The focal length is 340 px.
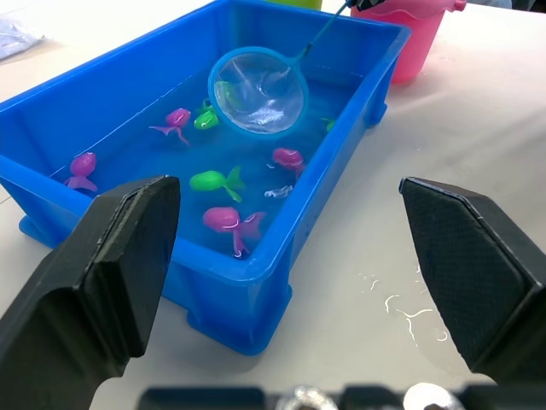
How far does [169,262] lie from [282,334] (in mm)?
124

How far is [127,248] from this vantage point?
0.061 metres

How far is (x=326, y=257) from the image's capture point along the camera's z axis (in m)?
0.225

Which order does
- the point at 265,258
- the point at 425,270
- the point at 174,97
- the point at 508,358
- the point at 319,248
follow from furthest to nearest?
the point at 174,97, the point at 319,248, the point at 265,258, the point at 425,270, the point at 508,358

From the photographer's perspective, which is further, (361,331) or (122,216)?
(361,331)

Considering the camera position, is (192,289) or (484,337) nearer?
(484,337)

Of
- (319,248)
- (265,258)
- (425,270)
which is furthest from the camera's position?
(319,248)

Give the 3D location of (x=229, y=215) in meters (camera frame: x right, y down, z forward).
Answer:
(-0.027, 0.007, 0.214)

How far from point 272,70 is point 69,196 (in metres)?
0.178

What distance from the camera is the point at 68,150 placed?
0.237 metres

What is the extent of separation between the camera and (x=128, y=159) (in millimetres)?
265

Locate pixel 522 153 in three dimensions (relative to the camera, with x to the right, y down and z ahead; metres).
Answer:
(0.248, -0.050, 0.327)

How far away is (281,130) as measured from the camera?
0.841 feet

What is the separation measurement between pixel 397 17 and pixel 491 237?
34.8 centimetres

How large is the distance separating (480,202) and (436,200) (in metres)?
0.010

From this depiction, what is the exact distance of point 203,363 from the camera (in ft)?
0.583

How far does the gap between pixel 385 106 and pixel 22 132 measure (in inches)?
11.86

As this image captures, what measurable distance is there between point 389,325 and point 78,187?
220 millimetres

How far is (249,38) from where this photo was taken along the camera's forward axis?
0.372 metres

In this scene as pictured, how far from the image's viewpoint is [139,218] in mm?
66

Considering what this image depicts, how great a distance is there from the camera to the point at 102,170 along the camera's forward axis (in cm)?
25.6

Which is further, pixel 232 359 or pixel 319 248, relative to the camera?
pixel 319 248

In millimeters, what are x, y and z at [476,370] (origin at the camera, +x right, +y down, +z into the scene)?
(41, 34, 67)
